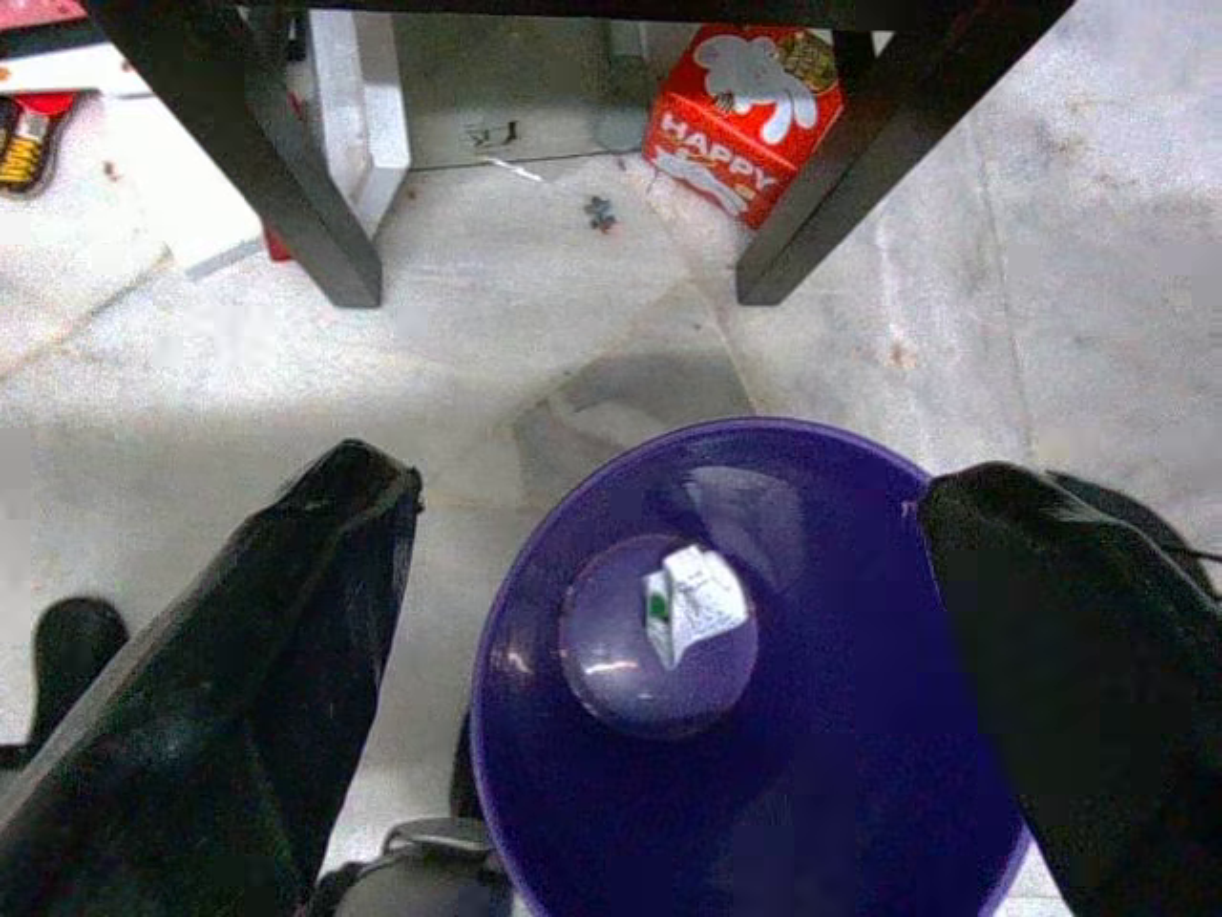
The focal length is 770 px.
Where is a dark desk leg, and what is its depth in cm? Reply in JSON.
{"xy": [936, 71], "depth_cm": 33.8}
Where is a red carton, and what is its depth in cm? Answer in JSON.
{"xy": [749, 104], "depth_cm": 56.4}
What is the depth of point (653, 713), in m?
0.595
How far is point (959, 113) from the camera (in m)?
0.374
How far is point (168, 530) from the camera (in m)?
0.612
